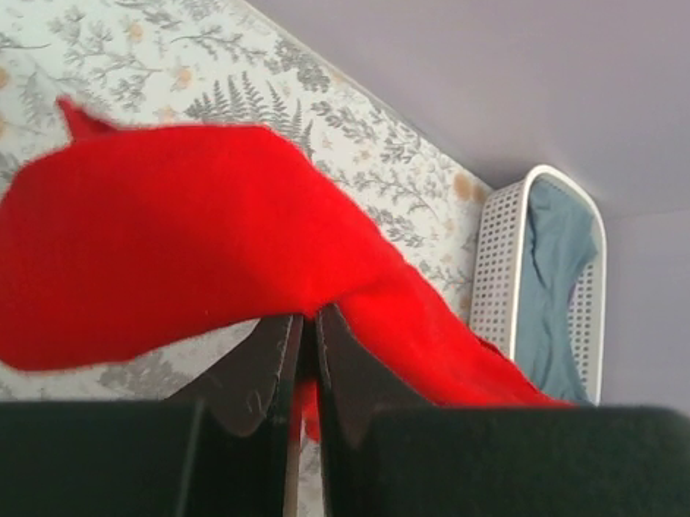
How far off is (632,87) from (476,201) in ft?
0.861

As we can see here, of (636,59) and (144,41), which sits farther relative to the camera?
(636,59)

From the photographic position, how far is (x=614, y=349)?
89.1 centimetres

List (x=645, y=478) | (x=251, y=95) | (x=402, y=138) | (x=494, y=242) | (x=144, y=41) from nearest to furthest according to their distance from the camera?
(x=645, y=478) < (x=144, y=41) < (x=251, y=95) < (x=402, y=138) < (x=494, y=242)

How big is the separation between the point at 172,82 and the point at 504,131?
0.438 meters

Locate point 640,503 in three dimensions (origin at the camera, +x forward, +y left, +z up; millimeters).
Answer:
(32, -16, -13)

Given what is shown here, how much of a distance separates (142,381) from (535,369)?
0.559m

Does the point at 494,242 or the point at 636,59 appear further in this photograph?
the point at 494,242

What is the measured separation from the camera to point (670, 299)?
0.857 m

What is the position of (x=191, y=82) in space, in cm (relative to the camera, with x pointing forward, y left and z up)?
(53.7, 14.8, 16.9)

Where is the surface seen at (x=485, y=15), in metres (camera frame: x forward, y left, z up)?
(0.570, -0.140, 0.243)

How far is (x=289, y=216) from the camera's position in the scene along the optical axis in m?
0.178

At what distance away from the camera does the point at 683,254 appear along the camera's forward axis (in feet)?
2.831

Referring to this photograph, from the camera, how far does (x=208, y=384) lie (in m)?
0.085

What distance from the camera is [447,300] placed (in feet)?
2.537

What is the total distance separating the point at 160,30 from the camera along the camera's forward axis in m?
0.519

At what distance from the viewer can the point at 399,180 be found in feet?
2.390

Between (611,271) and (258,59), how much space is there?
0.655 m

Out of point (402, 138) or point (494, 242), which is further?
point (494, 242)

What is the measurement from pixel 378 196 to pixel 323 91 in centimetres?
14.2

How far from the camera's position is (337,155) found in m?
0.660

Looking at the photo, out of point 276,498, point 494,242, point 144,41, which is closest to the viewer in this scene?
point 276,498

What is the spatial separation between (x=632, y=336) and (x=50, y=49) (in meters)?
0.845
